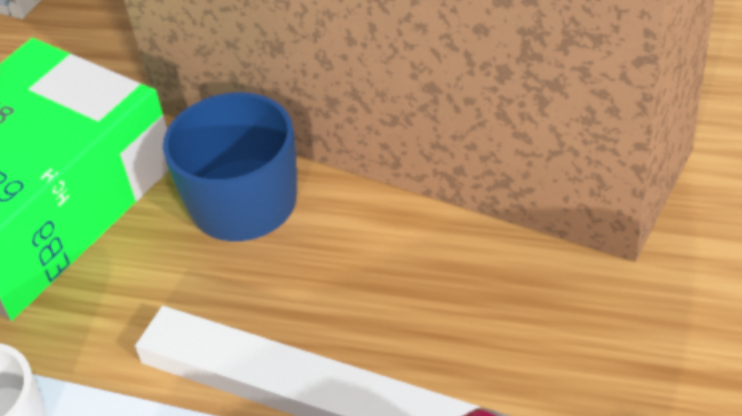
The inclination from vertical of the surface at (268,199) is 5°.
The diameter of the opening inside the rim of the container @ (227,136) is 1.5 in.
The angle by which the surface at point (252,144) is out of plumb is 7°.
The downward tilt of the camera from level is 47°.
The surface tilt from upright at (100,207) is 0°.
